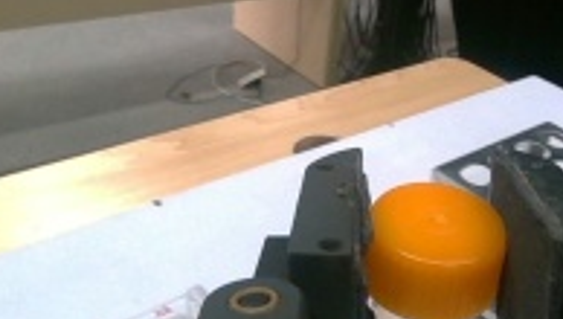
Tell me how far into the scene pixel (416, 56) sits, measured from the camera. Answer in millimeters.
Close to 1594 millimeters.
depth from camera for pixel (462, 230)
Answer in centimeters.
9.1 centimeters from the camera.
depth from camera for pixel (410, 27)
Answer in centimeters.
Looks like 154.6 centimeters.
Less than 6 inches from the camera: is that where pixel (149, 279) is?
nope
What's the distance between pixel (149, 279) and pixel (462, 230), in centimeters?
roughly 27.4 centimeters
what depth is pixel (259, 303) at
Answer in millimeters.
Depth: 71 millimeters.
